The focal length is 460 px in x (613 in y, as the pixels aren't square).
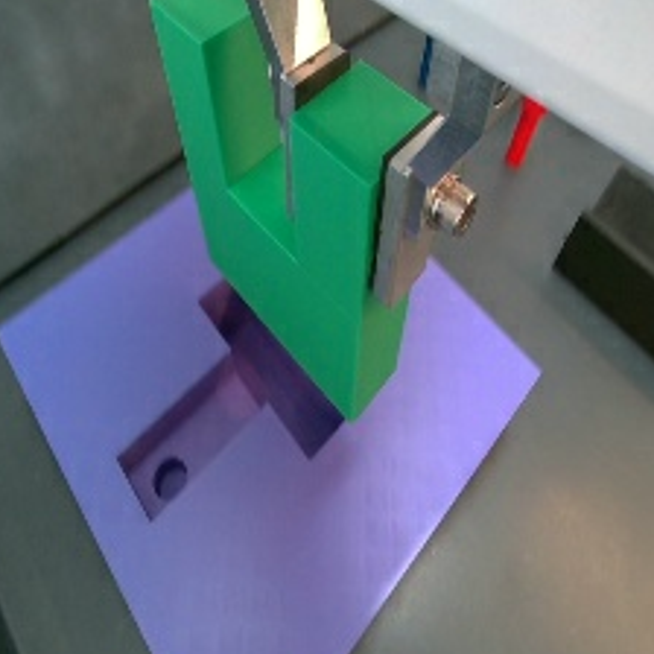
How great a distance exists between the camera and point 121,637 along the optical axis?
249 millimetres

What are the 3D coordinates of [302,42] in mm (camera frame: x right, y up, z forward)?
(-7, 61, 129)

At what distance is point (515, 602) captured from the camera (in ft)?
0.883

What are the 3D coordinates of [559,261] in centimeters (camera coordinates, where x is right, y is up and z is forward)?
(18.9, 4.0, 37.1)

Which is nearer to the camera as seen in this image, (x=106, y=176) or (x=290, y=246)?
(x=290, y=246)

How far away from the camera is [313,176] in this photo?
0.132m

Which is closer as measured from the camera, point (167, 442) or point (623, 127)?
point (623, 127)

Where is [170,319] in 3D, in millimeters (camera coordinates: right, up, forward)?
(-93, 3, 273)

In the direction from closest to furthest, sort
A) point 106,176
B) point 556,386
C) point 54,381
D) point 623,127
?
1. point 623,127
2. point 54,381
3. point 556,386
4. point 106,176

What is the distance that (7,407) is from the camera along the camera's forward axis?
0.985 ft

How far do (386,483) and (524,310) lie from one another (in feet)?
0.608

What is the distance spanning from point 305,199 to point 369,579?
146 millimetres

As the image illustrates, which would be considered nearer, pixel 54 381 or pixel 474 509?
pixel 54 381

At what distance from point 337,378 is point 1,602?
222mm

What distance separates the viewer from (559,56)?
63 millimetres

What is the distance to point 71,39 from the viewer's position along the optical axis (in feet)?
1.129

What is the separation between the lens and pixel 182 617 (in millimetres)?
208

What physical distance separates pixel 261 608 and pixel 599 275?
30.6cm

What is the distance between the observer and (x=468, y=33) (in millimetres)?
71

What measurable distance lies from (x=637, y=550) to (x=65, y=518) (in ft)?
1.163

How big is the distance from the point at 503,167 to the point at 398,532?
0.302 meters

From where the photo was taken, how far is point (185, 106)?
0.572 feet

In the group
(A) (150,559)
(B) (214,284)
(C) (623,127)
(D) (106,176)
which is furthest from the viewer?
(D) (106,176)
